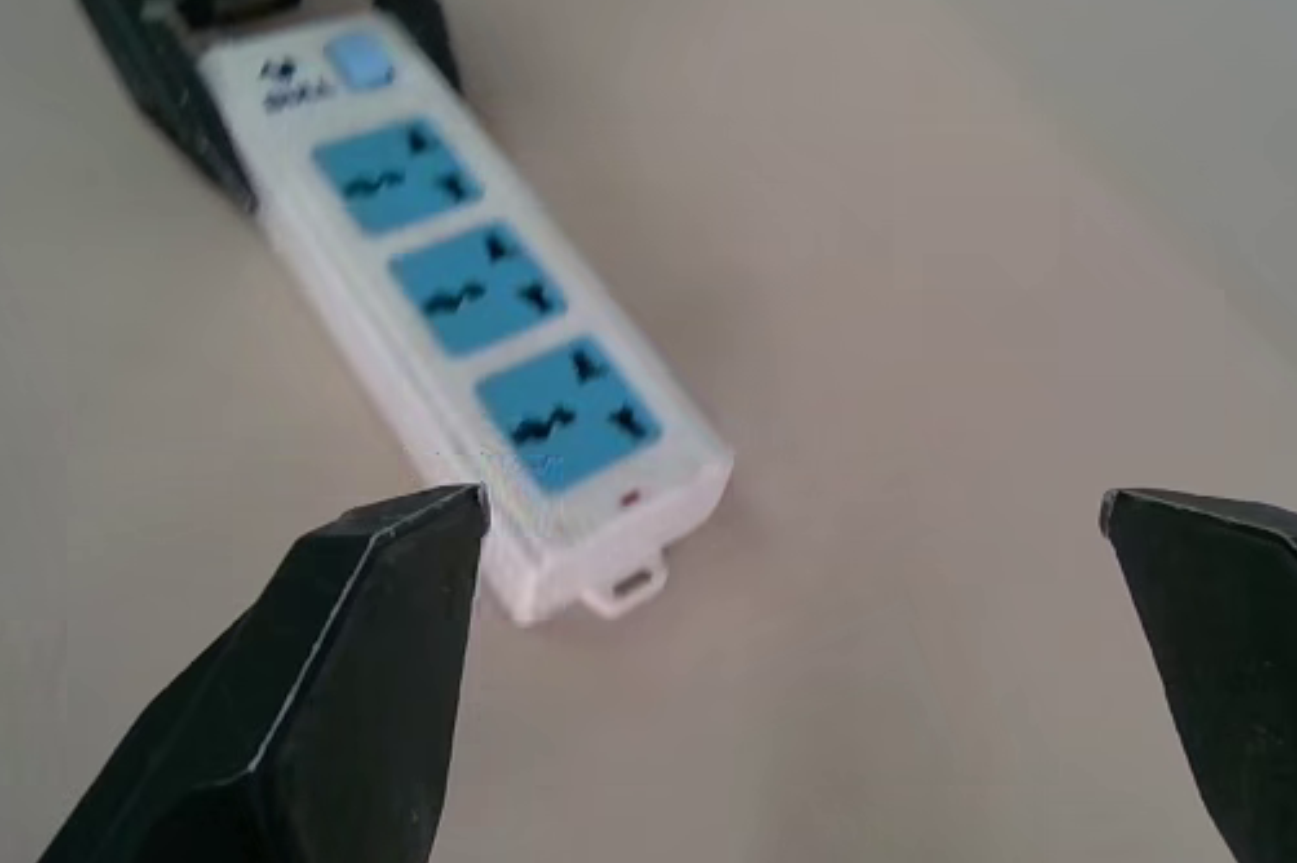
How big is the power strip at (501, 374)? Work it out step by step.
Physical size ≈ 18.4 cm
Edges: (249, 38), (660, 585)
Size in the image = √((660 − 249)² + (585 − 38)²) = 684 px
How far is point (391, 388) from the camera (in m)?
0.249
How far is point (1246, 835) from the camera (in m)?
0.080
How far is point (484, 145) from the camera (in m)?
0.277
